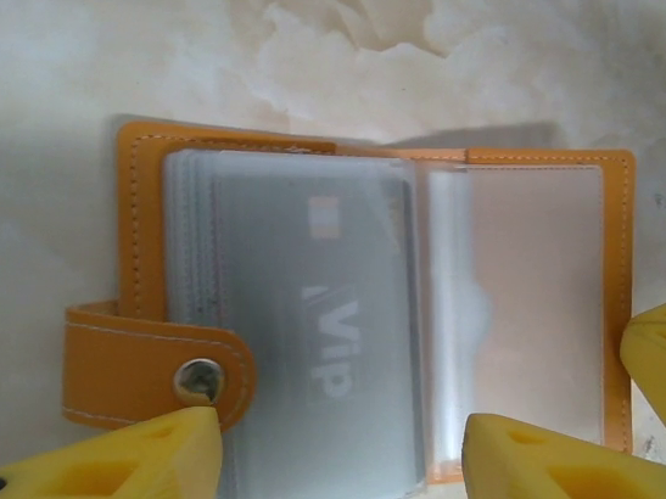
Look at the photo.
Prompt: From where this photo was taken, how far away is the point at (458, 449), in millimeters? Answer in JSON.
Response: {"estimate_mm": 140}

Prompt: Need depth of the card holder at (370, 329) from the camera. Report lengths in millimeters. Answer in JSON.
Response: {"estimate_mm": 128}

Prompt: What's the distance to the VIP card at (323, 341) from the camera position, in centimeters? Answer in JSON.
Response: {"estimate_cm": 12.2}

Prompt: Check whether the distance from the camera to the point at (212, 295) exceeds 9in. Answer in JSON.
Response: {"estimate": false}

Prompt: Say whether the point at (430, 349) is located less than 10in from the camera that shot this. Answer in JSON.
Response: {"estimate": true}

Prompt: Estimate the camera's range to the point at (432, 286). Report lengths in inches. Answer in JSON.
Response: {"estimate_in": 5.4}

